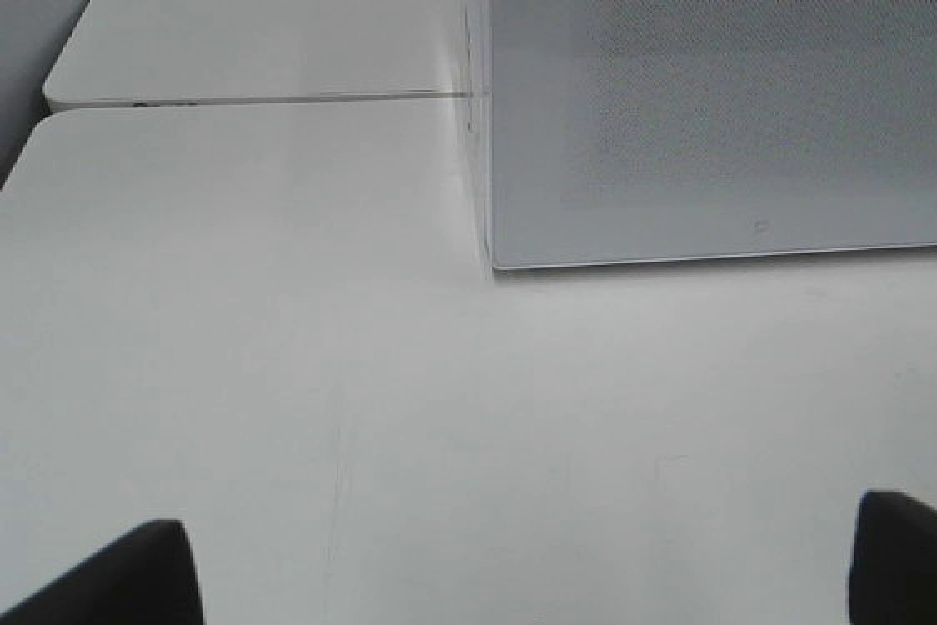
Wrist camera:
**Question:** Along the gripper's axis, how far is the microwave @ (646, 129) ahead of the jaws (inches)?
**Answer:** 14.9 inches

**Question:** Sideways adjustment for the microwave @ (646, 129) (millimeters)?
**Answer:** Right by 71 millimeters

